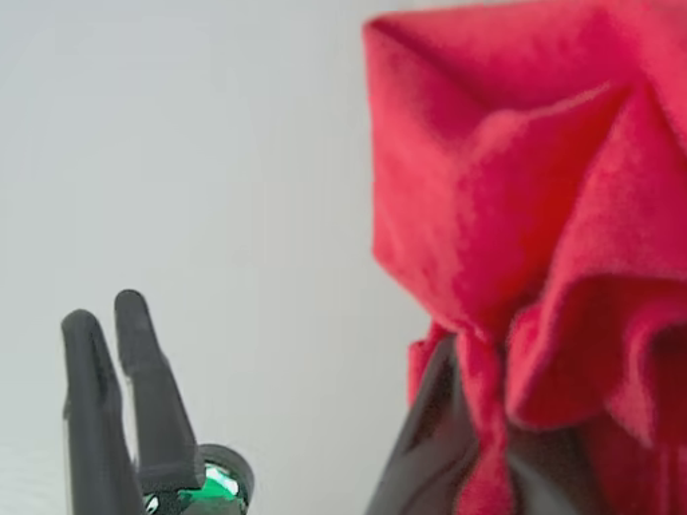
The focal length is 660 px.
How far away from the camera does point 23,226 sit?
68.3 centimetres

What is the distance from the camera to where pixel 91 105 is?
66.8 centimetres

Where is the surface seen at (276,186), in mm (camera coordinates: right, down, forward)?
(-63, -69, 682)

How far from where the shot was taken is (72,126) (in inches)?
26.31

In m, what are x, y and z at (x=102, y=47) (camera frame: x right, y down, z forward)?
(-0.213, -0.189, 0.664)

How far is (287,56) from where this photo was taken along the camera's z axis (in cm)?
66.2

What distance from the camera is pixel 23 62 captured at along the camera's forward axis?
0.664 meters

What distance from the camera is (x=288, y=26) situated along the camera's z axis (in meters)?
0.656

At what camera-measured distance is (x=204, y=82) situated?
2.200ft

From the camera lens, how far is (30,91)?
0.666 metres

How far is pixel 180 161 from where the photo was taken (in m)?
0.678

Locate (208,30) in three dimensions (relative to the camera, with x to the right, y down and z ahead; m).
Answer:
(-0.120, -0.210, 0.663)
